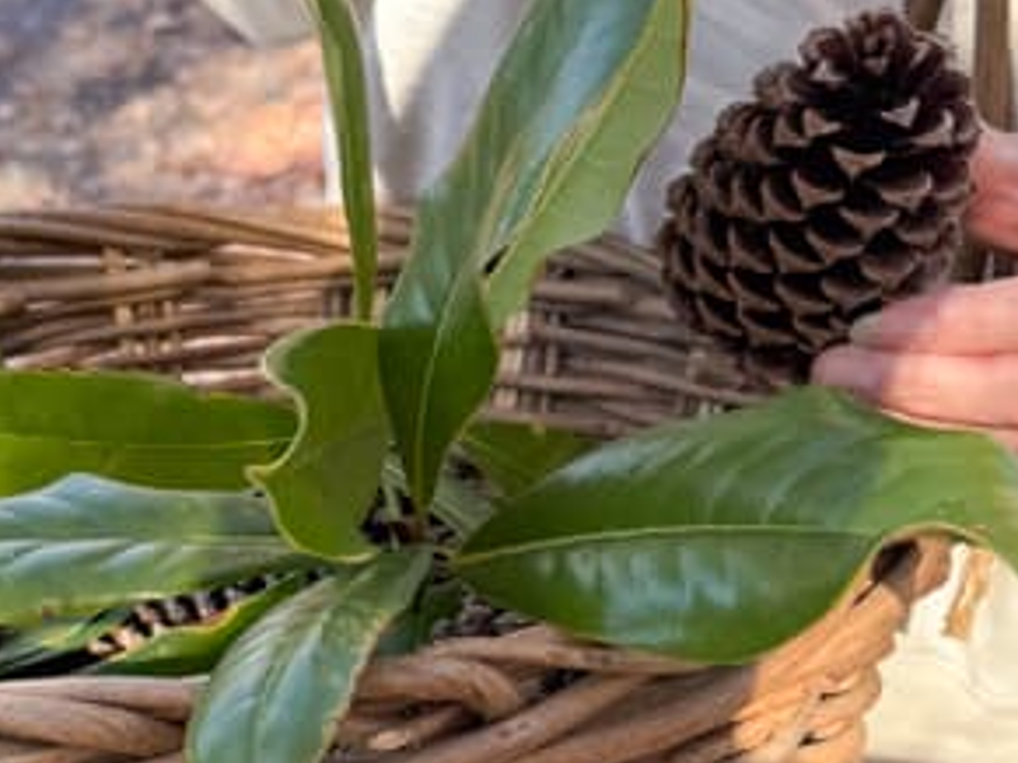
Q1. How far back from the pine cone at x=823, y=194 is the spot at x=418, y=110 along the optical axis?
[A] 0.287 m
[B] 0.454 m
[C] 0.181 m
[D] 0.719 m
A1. [A]

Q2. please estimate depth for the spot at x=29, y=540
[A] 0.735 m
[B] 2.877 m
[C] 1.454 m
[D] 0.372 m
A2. [A]

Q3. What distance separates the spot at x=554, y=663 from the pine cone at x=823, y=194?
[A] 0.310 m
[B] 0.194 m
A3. [B]

